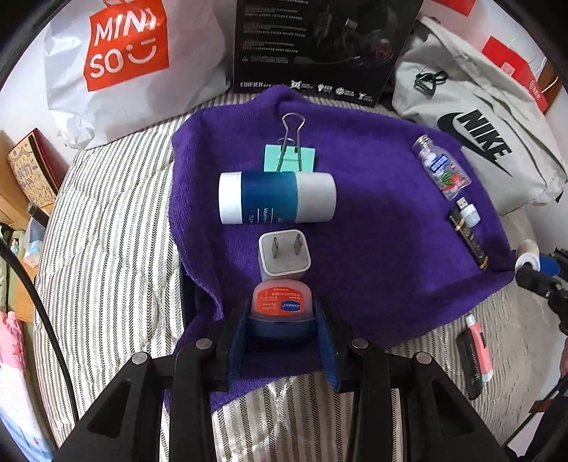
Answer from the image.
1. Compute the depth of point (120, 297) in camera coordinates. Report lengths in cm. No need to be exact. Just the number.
13
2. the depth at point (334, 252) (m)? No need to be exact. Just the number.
0.15
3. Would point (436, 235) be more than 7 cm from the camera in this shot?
yes
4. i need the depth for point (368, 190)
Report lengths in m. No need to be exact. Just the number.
0.18
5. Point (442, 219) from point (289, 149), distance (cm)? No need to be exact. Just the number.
17
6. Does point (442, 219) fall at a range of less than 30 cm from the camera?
yes
